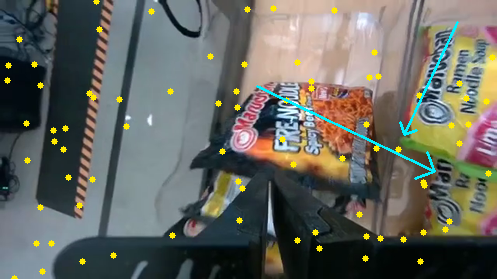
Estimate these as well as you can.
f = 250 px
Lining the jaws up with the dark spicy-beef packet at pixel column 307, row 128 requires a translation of 3.1 centimetres right and 0.1 centimetres up.
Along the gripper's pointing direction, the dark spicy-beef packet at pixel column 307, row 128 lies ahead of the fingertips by 8.3 centimetres.
